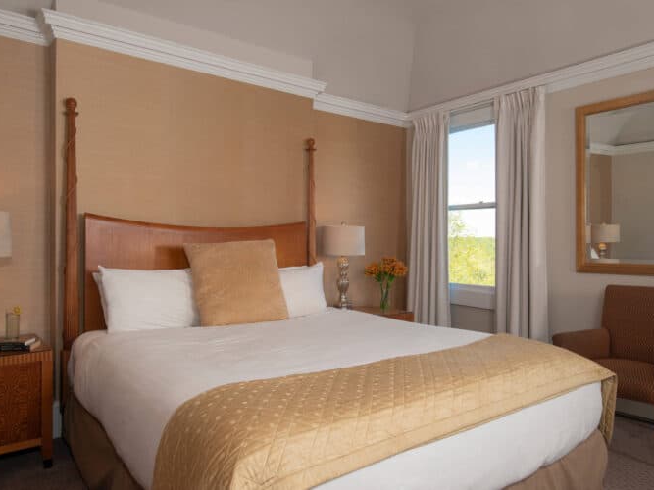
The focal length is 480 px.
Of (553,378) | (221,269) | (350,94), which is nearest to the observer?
(553,378)

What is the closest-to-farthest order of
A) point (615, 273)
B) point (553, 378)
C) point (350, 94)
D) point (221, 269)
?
point (553, 378) < point (221, 269) < point (615, 273) < point (350, 94)

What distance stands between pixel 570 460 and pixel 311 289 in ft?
6.33

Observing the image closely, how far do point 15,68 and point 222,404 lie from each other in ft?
9.07

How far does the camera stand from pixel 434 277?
4671mm

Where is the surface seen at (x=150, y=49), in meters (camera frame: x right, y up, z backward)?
(-1.22, 1.35, -3.30)

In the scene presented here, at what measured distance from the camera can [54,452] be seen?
110 inches

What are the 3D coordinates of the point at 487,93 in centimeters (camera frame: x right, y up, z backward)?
(143, 135, -429)

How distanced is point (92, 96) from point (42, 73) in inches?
13.4

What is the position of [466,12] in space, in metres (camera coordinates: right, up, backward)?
(1.24, 2.08, -4.30)

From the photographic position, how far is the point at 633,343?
3.24 m

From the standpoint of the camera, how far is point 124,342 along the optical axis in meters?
2.34

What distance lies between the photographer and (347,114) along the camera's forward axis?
15.3 feet

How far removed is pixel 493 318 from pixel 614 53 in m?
2.29

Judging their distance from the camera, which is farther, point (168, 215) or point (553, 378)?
point (168, 215)

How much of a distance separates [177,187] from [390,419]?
259cm

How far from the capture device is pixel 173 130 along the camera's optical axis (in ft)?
11.3

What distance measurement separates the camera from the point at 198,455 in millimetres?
1287

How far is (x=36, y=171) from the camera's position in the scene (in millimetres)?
3073

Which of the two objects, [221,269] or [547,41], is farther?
[547,41]

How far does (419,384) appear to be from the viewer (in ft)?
5.33

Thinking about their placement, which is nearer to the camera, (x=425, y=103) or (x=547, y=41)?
(x=547, y=41)

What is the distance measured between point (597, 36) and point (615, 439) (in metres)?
2.83
